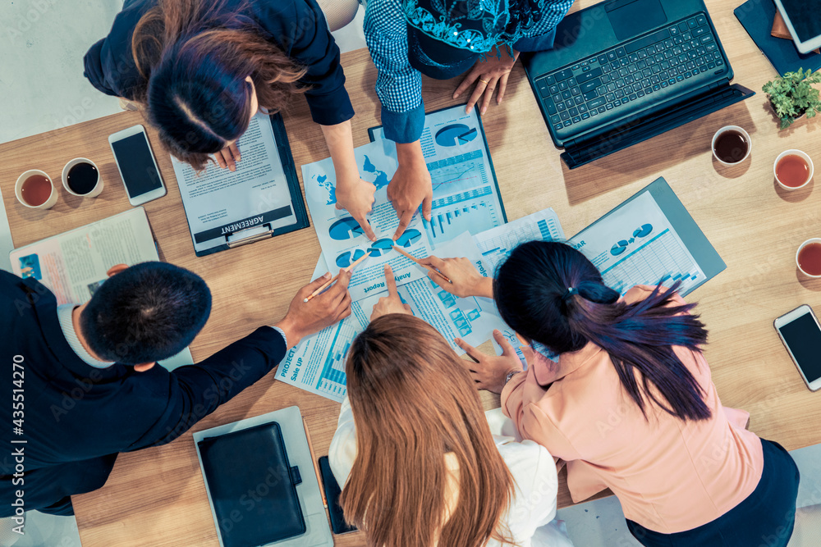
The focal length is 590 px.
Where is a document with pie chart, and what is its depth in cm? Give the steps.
Position in the image: (350, 232)
Edge pixels: (330, 158), (386, 289)
Apparent size = √((386 − 330)² + (289 − 158)²) = 142 px
Actual size ≈ 28.4 cm
Distance from the camera = focal length × actual size / apparent size = 590 × 28.4 / 142 = 118.0 cm
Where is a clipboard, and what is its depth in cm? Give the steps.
Position in the image: (679, 226)
Edge pixels: (633, 195), (725, 269)
Apparent size = √((725 − 633)² + (269 − 195)²) = 118 px
Actual size ≈ 23.0 cm
Distance from the camera = focal length × actual size / apparent size = 590 × 23.0 / 118 = 115.0 cm
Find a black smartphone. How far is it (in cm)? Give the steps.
Position in the image: (333, 499)
Edge pixels: (322, 457), (342, 533)
Apparent size = √((342 − 322)² + (533 − 457)²) = 79 px
Actual size ≈ 15.1 cm
Distance from the camera = focal length × actual size / apparent size = 590 × 15.1 / 79 = 112.8 cm
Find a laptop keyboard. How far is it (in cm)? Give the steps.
Position in the image: (630, 71)
Edge pixels: (545, 106), (714, 38)
Apparent size = √((714 − 545)² + (106 − 38)²) = 182 px
Actual size ≈ 34.5 cm
Distance from the camera = focal length × actual size / apparent size = 590 × 34.5 / 182 = 111.8 cm
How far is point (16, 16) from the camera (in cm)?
160.2
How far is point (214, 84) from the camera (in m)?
0.842
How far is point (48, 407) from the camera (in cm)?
100.1
